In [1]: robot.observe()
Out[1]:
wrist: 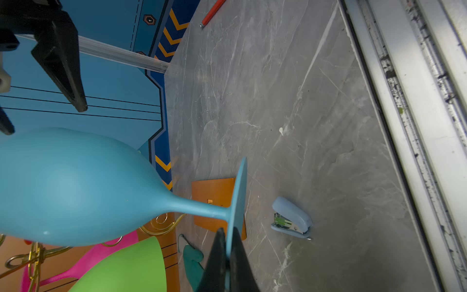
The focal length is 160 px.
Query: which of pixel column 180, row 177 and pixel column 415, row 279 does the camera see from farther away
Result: Pixel column 180, row 177
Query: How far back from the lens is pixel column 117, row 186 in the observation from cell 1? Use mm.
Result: 105 mm
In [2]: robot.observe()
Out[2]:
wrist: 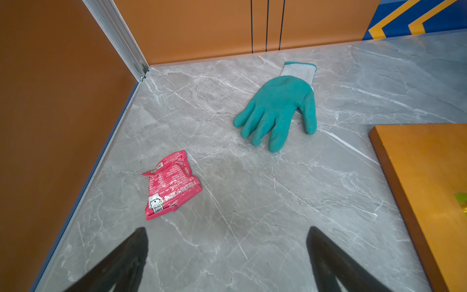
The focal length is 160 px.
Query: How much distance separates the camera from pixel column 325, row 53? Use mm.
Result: 383 mm
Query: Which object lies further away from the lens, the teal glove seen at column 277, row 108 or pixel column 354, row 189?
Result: The teal glove seen at column 277, row 108
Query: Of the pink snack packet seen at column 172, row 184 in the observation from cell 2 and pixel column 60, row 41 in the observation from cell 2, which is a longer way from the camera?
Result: Pixel column 60, row 41 in the observation from cell 2
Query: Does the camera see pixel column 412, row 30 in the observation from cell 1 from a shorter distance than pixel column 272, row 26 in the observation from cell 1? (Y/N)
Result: Y
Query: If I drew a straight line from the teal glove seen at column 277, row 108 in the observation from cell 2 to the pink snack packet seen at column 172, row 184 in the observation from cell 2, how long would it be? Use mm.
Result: 215 mm
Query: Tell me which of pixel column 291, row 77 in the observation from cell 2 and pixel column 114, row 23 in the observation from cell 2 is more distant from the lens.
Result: Pixel column 114, row 23 in the observation from cell 2
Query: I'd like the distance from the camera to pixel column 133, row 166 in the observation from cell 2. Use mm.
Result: 301 mm
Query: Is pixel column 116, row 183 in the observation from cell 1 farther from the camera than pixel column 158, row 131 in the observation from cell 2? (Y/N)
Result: N
